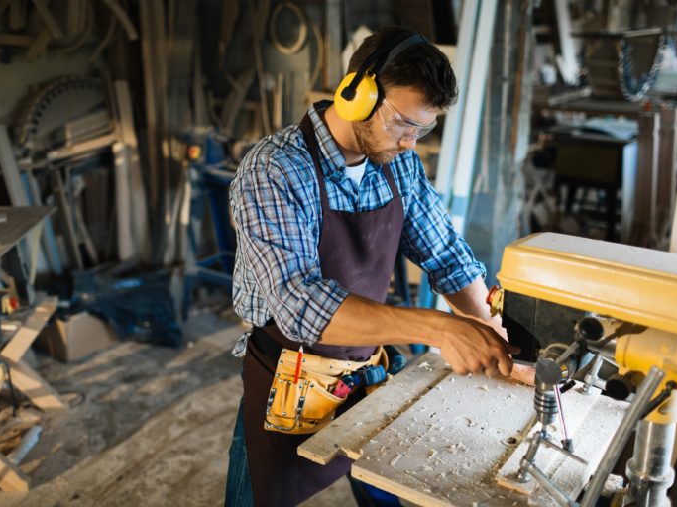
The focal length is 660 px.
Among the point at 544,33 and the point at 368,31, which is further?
the point at 544,33

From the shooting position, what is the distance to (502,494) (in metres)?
1.22

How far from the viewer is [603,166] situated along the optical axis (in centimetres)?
494

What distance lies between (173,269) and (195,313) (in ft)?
1.19

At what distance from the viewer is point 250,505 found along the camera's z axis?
5.89ft

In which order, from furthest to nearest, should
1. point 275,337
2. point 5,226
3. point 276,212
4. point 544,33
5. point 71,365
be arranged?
point 544,33 > point 71,365 > point 5,226 > point 275,337 > point 276,212

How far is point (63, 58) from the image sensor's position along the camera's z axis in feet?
13.3

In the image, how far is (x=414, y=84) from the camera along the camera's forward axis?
56.7 inches

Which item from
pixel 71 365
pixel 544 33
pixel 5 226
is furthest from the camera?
pixel 544 33

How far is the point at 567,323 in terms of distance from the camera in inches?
47.7

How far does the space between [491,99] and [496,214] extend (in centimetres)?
61

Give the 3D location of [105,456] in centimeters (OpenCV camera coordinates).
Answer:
(-104, 91, 295)

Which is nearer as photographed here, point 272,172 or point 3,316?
point 272,172

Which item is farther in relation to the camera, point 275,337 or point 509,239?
point 509,239

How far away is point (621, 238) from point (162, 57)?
352 cm

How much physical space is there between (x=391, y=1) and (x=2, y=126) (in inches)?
104

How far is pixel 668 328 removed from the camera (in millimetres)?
1078

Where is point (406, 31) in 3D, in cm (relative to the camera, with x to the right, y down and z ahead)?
(15, -50, 148)

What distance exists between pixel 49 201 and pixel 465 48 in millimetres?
2604

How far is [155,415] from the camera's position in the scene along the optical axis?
3272 millimetres

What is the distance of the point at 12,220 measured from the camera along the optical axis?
2979 mm

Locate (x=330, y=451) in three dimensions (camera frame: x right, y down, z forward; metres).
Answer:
(-0.02, 0.40, 1.33)

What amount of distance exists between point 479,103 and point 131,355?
2404 millimetres
